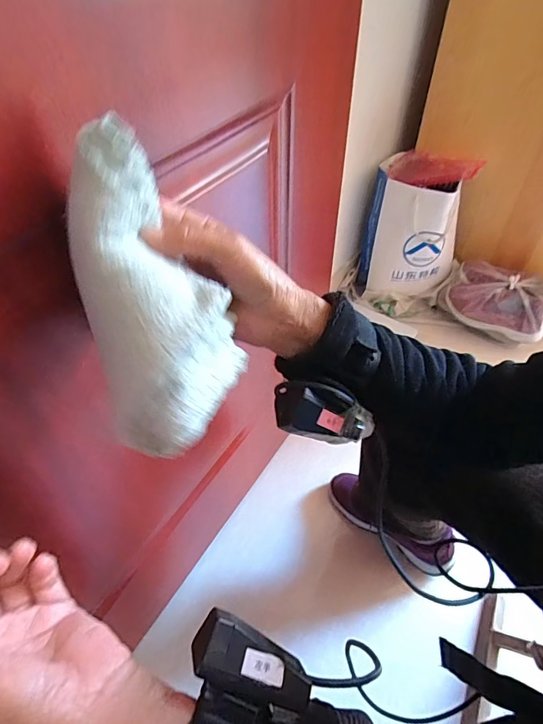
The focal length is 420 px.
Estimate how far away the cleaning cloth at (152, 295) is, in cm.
24.5
